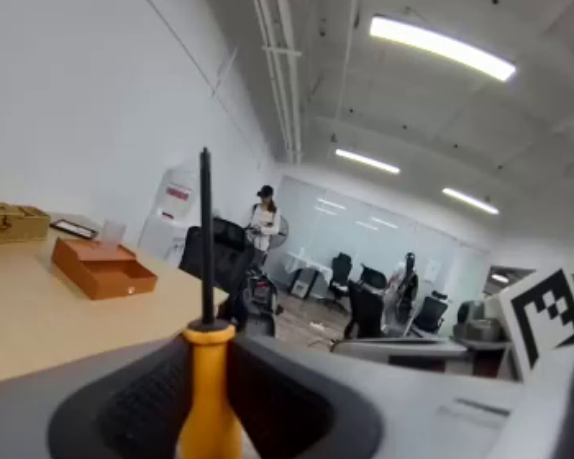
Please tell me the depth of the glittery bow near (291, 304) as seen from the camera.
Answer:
I can't answer that: there isn't a glittery bow in the photo.
Depth to the screwdriver near (207, 433), please.
Answer:
9 cm
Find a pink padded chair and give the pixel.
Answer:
I can't find the pink padded chair in this picture.
